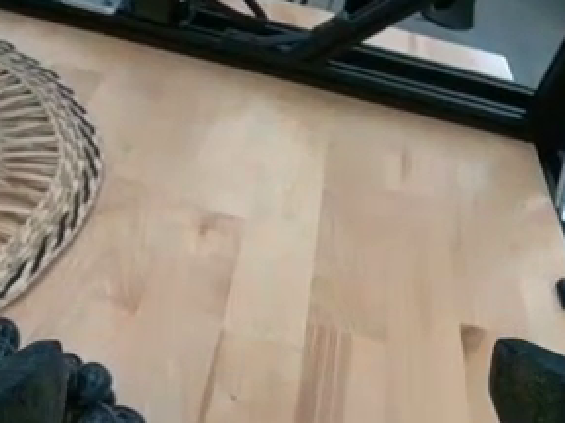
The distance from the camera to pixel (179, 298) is 353 millimetres.
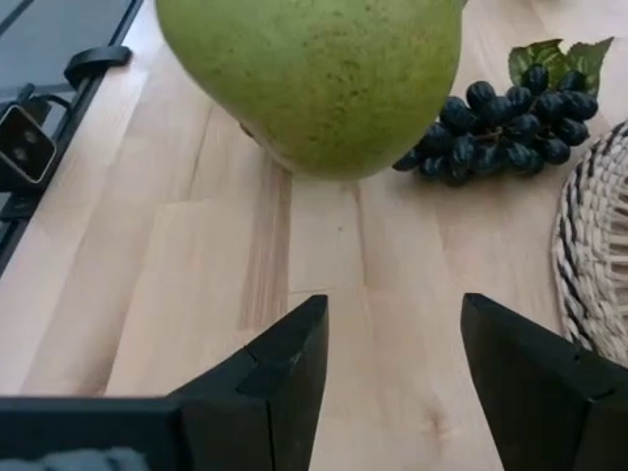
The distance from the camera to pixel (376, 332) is 222 millimetres.
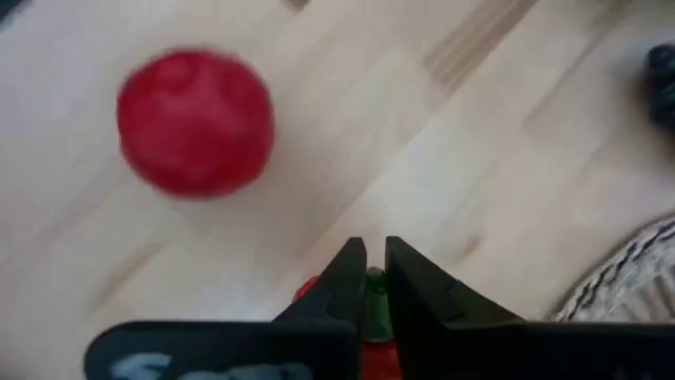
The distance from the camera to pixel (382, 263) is 196 millimetres.
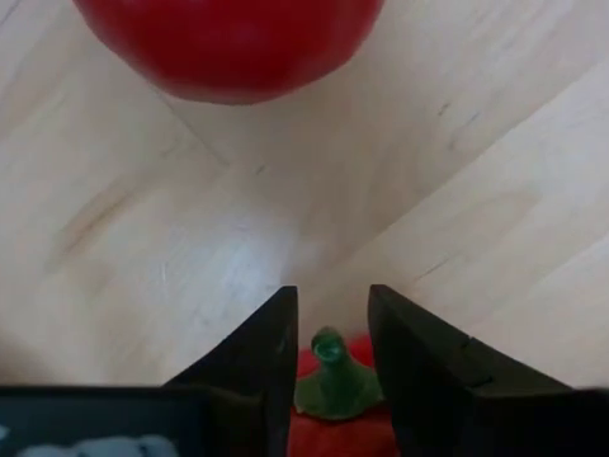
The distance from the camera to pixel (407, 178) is 123 millimetres.
